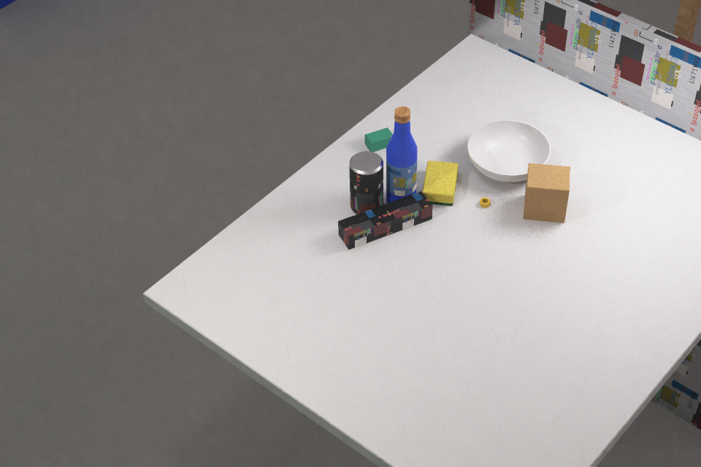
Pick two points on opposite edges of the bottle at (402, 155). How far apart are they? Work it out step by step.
Real span ≈ 5.9 cm
Endpoints: (386, 155), (417, 155)
Span in the image = 417 - 386 = 31 px
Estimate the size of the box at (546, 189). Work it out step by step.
Real span ≈ 11.0 cm
Endpoints: (544, 221), (549, 165)
Span in the image = √((549 - 544)² + (221 - 165)²) = 56 px
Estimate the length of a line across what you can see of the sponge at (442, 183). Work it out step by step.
Real span ≈ 6.3 cm
Endpoints: (424, 180), (455, 185)
Span in the image = √((455 - 424)² + (185 - 180)²) = 31 px
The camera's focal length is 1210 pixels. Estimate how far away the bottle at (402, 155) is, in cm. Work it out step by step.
Distance = focal length × real span / span in the image = 1210 × 5.9 / 31 = 230.3 cm
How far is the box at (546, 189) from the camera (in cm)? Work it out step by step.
Distance = focal length × real span / span in the image = 1210 × 11.0 / 56 = 237.7 cm
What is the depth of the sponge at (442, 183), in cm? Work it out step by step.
Distance = focal length × real span / span in the image = 1210 × 6.3 / 31 = 245.9 cm
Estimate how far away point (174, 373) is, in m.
3.226
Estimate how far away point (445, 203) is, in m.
2.401
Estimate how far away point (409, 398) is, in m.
2.077
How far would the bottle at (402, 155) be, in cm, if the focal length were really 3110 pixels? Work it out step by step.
Distance = focal length × real span / span in the image = 3110 × 5.9 / 31 = 591.9 cm
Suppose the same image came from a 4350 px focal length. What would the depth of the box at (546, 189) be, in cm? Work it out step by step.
Distance = focal length × real span / span in the image = 4350 × 11.0 / 56 = 854.5 cm
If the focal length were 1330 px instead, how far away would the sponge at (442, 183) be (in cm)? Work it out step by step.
Distance = focal length × real span / span in the image = 1330 × 6.3 / 31 = 270.3 cm
